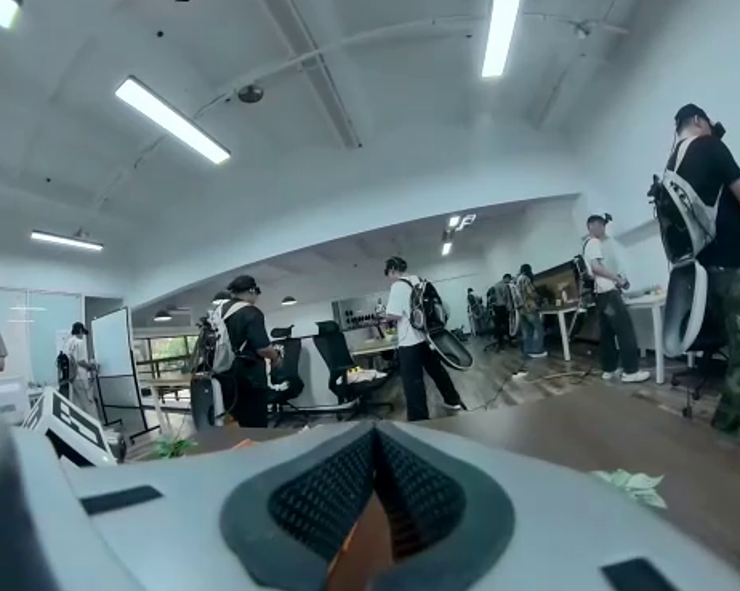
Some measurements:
Which sits in front relative to the camera, the spot at pixel <378, 120> or the spot at pixel <258, 207>?
Answer: The spot at pixel <378, 120>
The spot at pixel <518, 369> is less than 6 feet from camera, true? Write 1 for yes and 0 for no.
Answer: 0
From this vantage point, how far off is the spot at pixel <338, 194>? Write numbers in words.
Answer: Ten feet
Say which is nearer to the lens: the spot at pixel <266, 234> or the spot at pixel <486, 180>.
Answer: The spot at pixel <486, 180>
Report the depth value at the spot at pixel <293, 101>. Write numbers in words.
Answer: Eight feet
What's the straight distance from the spot at pixel <293, 101> over to the spot at pixel <486, 180>? Write numbers in words.
Answer: Eight feet
